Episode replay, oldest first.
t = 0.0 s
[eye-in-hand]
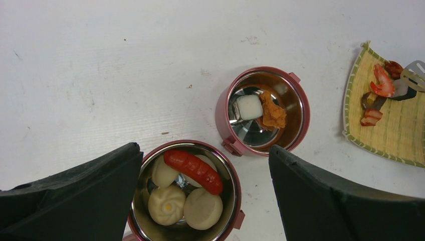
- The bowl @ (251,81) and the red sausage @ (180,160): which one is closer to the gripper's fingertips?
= red sausage
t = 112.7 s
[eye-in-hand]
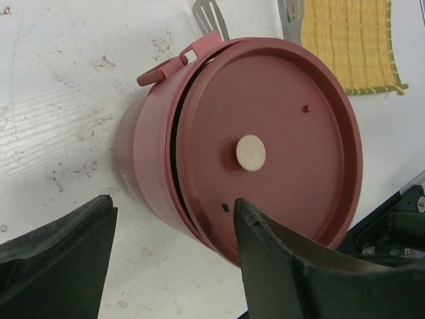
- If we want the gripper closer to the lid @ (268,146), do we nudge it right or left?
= right
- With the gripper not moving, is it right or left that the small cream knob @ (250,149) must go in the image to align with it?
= left
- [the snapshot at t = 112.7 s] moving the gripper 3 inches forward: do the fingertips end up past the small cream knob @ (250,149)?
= Yes
